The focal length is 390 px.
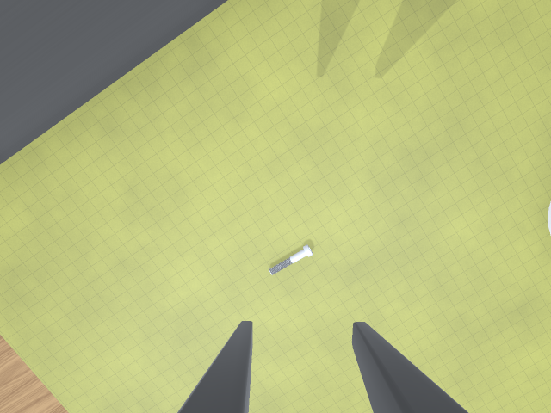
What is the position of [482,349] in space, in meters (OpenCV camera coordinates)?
(0.178, 0.123, 0.338)

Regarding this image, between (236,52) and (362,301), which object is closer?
(236,52)

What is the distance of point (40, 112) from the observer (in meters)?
0.258

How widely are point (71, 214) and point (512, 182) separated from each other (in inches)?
13.78

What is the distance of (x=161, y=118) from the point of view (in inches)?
11.72

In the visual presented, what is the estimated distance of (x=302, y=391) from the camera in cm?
34.2

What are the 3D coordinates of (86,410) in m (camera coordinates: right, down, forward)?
(-0.165, 0.178, 0.342)

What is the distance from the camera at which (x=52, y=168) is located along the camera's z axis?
0.303 m

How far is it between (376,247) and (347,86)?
129 millimetres

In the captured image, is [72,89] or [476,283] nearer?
[72,89]

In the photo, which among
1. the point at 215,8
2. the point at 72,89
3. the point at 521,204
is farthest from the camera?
the point at 521,204

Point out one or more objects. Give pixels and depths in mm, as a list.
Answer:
- bolt (292, 260): 312 mm

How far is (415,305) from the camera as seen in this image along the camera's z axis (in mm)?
329

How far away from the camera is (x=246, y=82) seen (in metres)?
0.294

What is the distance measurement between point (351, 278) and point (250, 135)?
5.59 inches

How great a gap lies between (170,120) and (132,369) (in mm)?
212

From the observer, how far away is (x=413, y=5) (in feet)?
0.937

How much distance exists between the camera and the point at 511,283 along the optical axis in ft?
1.072
